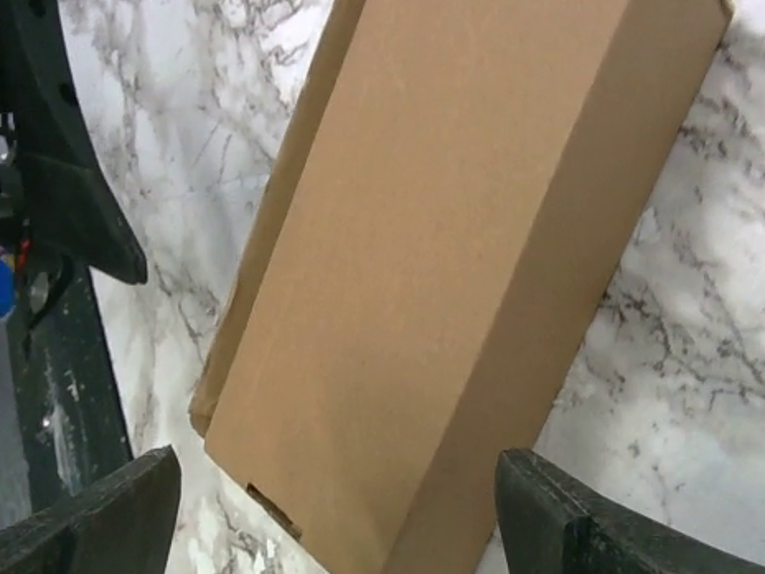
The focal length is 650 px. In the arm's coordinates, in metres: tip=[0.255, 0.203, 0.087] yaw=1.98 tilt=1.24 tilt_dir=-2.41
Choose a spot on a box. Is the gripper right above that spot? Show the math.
Box: at (482, 134)
Where the gripper would land: (403, 467)
Error right in the picture ≈ 0.031 m
Error up in the picture ≈ 0.080 m
Picture right, in the arm's axes = (cos(yaw), sin(yaw)) = (cos(1.98), sin(1.98)) = (-0.398, 0.917)
Picture up, in the arm's axes = (-sin(yaw), cos(yaw)) = (-0.917, -0.398)
Move = error right × picture right + error up × picture up = 0.031 × (-0.398, 0.917) + 0.080 × (-0.917, -0.398) = (-0.086, -0.003) m
New position = tip + move = (0.255, 0.203) + (-0.086, -0.003) = (0.169, 0.200) m
Length of the move = √((-0.086)² + (-0.003)²) = 0.086 m
Lined up (within 0.02 m)? 0.086 ≥ 0.02, so no
